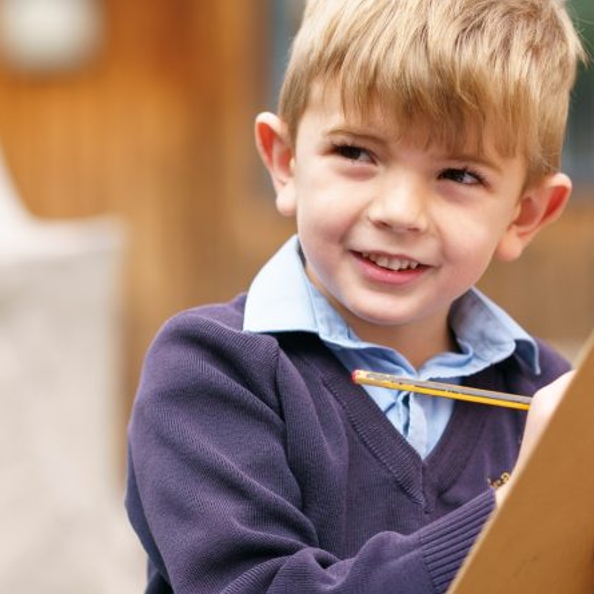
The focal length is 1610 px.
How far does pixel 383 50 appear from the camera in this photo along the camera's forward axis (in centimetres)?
116

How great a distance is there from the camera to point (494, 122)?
1.18m

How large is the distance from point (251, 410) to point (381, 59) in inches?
10.6

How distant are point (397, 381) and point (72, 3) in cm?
558

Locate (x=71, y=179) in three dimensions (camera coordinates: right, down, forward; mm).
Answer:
(-927, -483, 6613)

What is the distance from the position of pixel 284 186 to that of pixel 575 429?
1.30ft

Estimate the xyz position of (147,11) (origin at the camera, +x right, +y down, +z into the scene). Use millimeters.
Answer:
(-608, -1162, 6562)

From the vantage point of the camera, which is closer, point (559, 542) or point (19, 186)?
point (559, 542)

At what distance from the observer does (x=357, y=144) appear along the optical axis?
1.19m

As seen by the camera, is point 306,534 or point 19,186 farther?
point 19,186

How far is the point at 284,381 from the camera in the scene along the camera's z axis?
1196 mm

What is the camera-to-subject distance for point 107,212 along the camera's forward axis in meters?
6.67

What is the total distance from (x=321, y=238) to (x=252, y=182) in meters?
5.39

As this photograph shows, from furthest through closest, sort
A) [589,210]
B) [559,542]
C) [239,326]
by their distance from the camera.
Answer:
1. [589,210]
2. [239,326]
3. [559,542]

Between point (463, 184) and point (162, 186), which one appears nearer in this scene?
point (463, 184)

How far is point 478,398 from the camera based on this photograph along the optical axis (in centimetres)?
117

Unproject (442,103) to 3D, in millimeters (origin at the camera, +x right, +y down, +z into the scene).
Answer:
(104, -138, 1156)

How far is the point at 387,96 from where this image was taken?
3.80 ft

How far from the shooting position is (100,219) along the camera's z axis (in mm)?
6637

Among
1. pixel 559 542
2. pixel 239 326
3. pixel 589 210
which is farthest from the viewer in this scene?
pixel 589 210

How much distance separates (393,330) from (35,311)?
1.96m

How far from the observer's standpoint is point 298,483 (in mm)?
1184

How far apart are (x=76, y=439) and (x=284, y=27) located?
374cm
